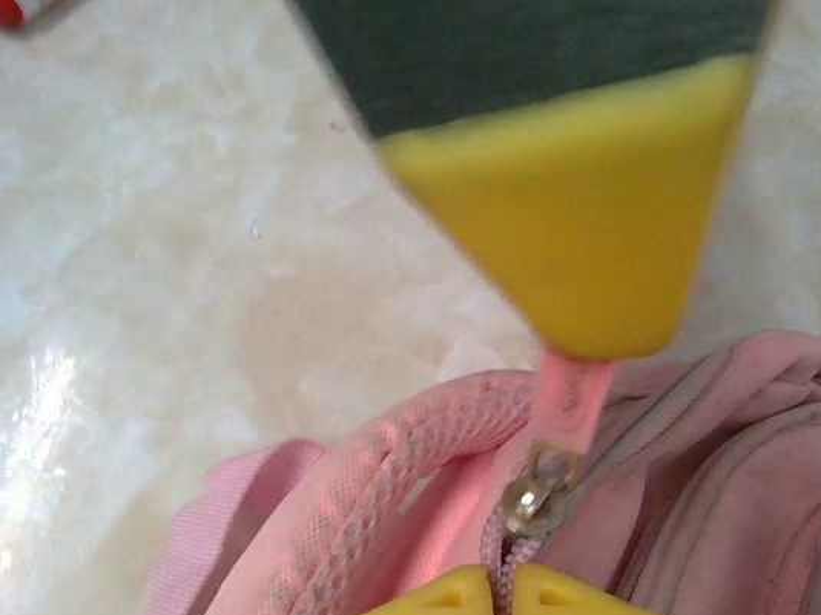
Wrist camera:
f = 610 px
please estimate depth for the metal slider near (530, 500)
A: 4.9 centimeters B: 34.9 centimeters C: 9.4 centimeters D: 18.1 centimeters
C
left/right distance from the fingertips to the metal slider near (530, 500)
0.5 centimeters to the right
The metal slider near (530, 500): how far above or below the gripper axis, as the wrist camera sees it?
1.4 centimeters up
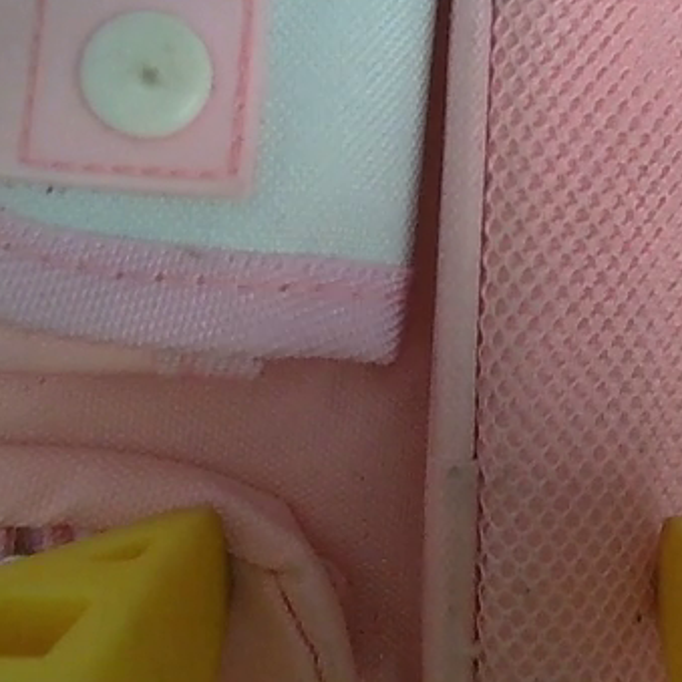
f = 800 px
please estimate depth for the round snap near (147, 75)
A: 16.6 centimeters B: 32.0 centimeters C: 8.6 centimeters
C
left/right distance from the fingertips to the round snap near (147, 75)
A: 3.2 centimeters to the left B: 3.2 centimeters to the right
A
The round snap near (147, 75): how far above or below the gripper axis, as the wrist camera sees it?
A: 5.3 centimeters down B: 5.3 centimeters up
B
